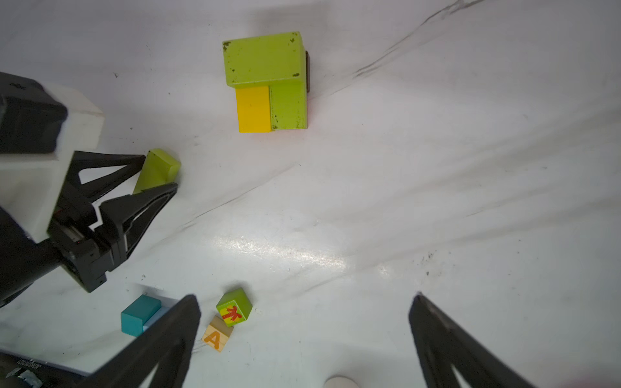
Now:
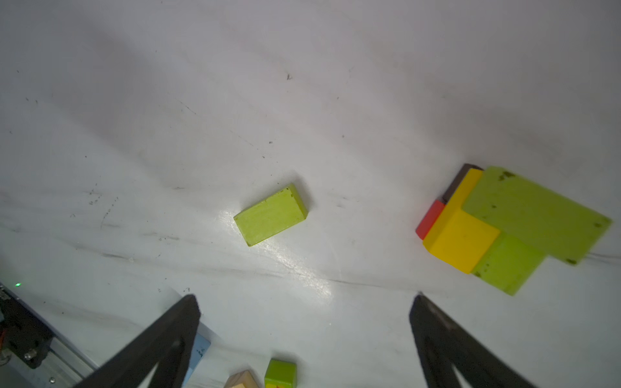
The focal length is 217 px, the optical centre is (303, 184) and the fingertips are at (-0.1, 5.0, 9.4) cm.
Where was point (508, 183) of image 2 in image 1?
[230, 49]
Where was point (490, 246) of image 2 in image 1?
[269, 101]
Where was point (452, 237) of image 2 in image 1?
[244, 110]
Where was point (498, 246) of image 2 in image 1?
[273, 97]
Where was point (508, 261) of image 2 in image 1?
[285, 104]
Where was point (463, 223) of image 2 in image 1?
[244, 95]
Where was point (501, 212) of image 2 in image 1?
[240, 70]
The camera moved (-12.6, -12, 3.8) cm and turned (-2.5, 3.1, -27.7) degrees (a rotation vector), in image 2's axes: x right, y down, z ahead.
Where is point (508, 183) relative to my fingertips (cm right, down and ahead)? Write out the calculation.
Same point in image 1: (230, 49)
Lens distortion: small
Corrected for the turn = (230, 49) rotated by (2.5, -3.1, 27.7) degrees = (292, 12)
Parallax in x = 292 - 508 = -216 px
Pixels from centre = 292 - 303 = -11 px
Depth = (focal length · move right - pixels from centre · move ahead) / parallax = (217 · (-12.6) - (-11) · 3.8) / (-216) = (-2734.2 - (-41.8)) / (-216) = -2692.4 / (-216) = 12.5 cm
Right of the camera = (x - centre x) · depth / focal length = (508 - 303) · 12.5 / 217 = 11.8 cm
Down from the camera = (y - centre y) · depth / focal length = (183 - 184) · 12.5 / 217 = -0.1 cm
Offset = (right, down, depth) - fingertips = (11.8, -0.1, 12.5) - (-0.1, 5.0, 9.4) = (11.9, -5.1, 3.1) cm
Between the fingers? no
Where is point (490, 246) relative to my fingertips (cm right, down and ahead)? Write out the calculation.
Same point in image 1: (269, 101)
Lens distortion: small
Corrected for the turn = (269, 101) rotated by (2.5, -3.1, 27.7) degrees = (303, 81)
Parallax in x = 303 - 490 = -187 px
Pixels from centre = 303 - 303 = 0 px
Depth = (focal length · move right - pixels from centre · move ahead) / parallax = (217 · (-12.6) - 0 · 3.8) / (-187) = (-2734.2 - 0) / (-187) = -2734.2 / (-187) = 14.6 cm
Right of the camera ≈ 12.7 cm
Down from the camera ≈ 4.0 cm
Offset = (right, down, depth) - fingertips = (12.7, 4.0, 14.6) - (-0.1, 5.0, 9.4) = (12.8, -1.0, 5.2) cm
Between the fingers? no
